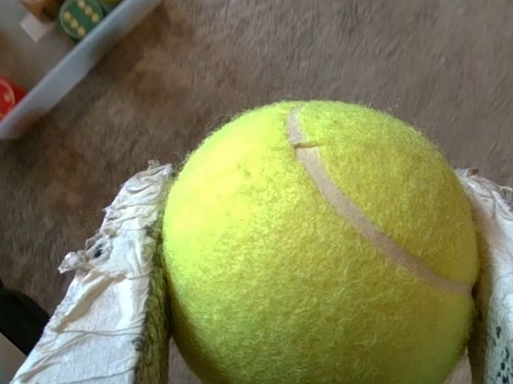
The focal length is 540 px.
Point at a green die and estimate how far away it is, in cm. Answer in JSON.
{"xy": [82, 13], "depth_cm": 59.2}
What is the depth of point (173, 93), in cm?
64.5
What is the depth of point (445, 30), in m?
0.656
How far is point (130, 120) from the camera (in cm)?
64.3
